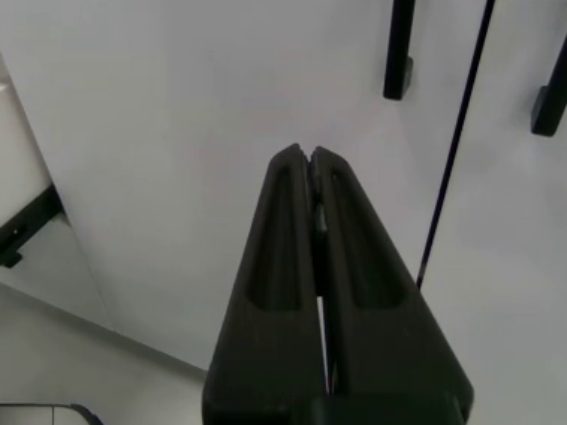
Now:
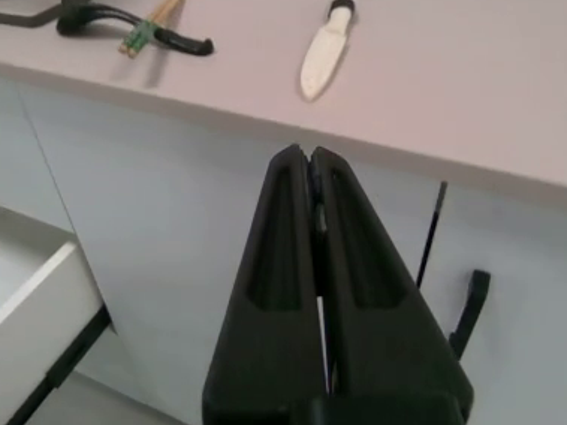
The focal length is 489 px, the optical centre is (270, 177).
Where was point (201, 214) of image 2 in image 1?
out of view
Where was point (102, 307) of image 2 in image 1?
[50, 188]
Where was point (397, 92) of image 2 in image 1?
out of view
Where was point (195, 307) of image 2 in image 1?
[159, 149]
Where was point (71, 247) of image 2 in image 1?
[0, 87]
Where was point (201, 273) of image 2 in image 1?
[162, 77]
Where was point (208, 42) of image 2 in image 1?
out of view
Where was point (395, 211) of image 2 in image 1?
out of view
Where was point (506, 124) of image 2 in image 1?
out of view
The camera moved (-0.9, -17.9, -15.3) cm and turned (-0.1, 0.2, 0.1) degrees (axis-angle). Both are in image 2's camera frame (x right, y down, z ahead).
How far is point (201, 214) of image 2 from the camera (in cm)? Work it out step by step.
Same point in image 1: out of view, so can't triangulate
Depth ≈ 45.7 cm
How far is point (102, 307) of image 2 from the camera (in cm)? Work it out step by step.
Same point in image 1: (50, 188)
Lens distortion: small
Without the rotation = (50, 188) rotated by (0.1, -0.2, -0.1) degrees = (48, 188)
Disparity in y = 188 - 307 = -119 px
Pixels from centre = 188 - 177 = 11 px
Depth = (focal length × move down - pixels from centre × move ahead) / disparity = (489 × (-17.9) - 11 × (-15.3)) / (-119) = (-8753.1 - (-168.3)) / (-119) = -8584.8 / (-119) = 72.1 cm
